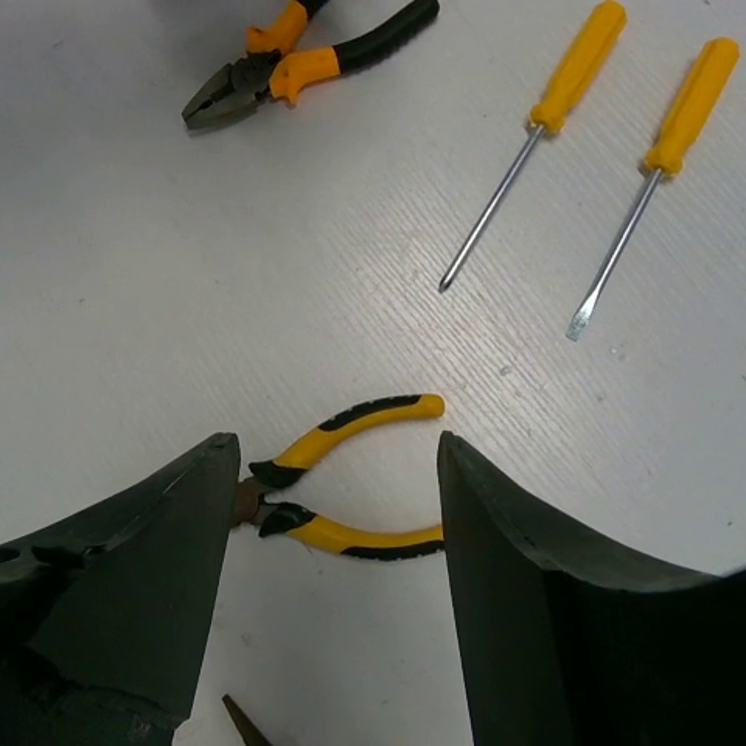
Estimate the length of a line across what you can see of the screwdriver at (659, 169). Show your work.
Actual size ≈ 16.0 cm
Edges: (572, 340), (727, 38)
Apparent size = sqrt((727 - 572)^2 + (340 - 38)^2) = 339 px
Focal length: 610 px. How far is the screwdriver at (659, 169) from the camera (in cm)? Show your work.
Distance = focal length * actual size / apparent size = 610 * 16.0 / 339 = 28.8 cm
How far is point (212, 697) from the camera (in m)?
0.290
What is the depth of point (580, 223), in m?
0.300
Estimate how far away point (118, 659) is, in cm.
7.9
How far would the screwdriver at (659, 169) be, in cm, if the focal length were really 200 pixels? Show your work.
Distance = focal length * actual size / apparent size = 200 * 16.0 / 339 = 9.4 cm
